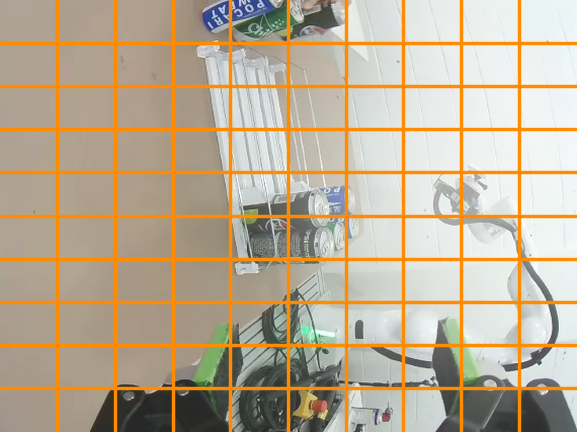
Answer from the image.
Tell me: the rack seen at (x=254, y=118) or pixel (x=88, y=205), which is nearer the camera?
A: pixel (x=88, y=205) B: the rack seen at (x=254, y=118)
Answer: A
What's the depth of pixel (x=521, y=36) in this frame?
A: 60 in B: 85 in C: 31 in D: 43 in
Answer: A
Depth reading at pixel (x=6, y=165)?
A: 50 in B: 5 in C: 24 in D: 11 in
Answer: D
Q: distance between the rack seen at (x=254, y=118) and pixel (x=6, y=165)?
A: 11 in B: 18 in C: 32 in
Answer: B
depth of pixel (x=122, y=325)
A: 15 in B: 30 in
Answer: A
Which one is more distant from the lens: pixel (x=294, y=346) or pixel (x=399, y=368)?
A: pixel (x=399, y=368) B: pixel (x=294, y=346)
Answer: A
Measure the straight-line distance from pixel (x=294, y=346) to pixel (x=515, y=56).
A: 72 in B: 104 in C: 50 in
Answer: A
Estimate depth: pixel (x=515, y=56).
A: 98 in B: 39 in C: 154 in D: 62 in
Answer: D
